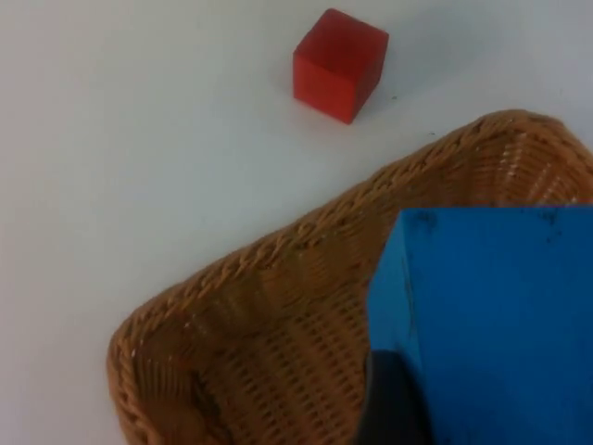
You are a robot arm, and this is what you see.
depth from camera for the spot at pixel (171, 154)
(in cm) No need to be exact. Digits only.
41

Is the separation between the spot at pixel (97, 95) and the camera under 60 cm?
Yes

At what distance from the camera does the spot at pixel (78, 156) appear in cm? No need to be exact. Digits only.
41

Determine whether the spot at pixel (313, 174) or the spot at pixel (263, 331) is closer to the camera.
spot at pixel (263, 331)

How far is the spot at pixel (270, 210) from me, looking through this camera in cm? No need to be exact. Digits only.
39

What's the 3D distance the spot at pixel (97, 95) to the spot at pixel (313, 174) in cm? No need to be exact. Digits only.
18

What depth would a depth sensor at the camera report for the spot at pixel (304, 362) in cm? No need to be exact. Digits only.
34

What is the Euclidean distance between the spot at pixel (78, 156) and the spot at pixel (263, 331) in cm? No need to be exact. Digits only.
19

